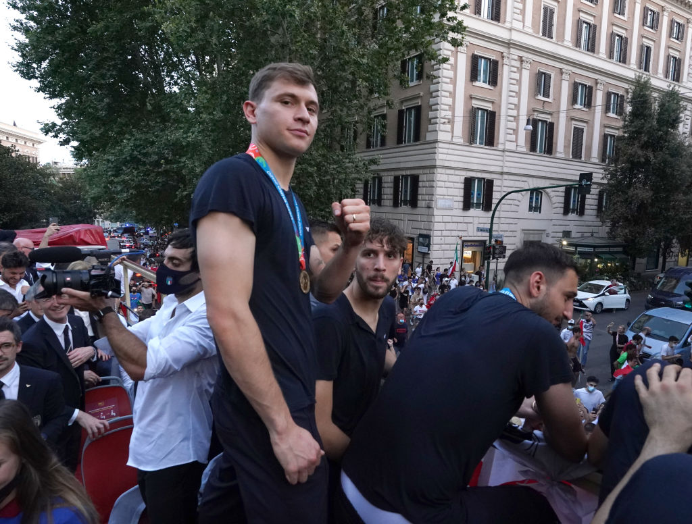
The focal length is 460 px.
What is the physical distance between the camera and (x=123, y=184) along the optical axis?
17.9 meters

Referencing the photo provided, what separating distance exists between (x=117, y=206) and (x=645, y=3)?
106 ft

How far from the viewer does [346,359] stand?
215cm

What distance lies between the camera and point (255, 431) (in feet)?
4.88

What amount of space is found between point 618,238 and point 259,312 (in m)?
29.5

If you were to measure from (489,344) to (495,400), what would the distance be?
0.65ft

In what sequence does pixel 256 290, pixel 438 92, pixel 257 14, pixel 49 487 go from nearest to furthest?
pixel 256 290 < pixel 49 487 < pixel 257 14 < pixel 438 92

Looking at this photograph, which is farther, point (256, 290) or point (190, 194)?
point (190, 194)

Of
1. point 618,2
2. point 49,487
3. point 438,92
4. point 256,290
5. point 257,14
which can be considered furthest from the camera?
point 618,2

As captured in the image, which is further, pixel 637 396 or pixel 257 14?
pixel 257 14

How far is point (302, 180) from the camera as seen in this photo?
15359 mm

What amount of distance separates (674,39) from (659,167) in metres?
11.7

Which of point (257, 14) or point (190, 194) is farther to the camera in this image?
point (190, 194)

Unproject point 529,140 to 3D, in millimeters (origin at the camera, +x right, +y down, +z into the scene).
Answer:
(9917, -6557, 25078)

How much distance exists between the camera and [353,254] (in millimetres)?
1915

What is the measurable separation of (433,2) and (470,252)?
12130 millimetres

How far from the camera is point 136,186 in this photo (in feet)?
60.0

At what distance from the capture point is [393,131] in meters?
25.0

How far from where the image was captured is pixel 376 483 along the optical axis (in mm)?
1729

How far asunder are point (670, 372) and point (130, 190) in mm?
19392

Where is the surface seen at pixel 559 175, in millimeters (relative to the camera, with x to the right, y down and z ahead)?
(12303, -4956, 26688)

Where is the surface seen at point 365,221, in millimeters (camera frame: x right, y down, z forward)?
(77, -155, 1784)

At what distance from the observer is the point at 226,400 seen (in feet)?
5.10
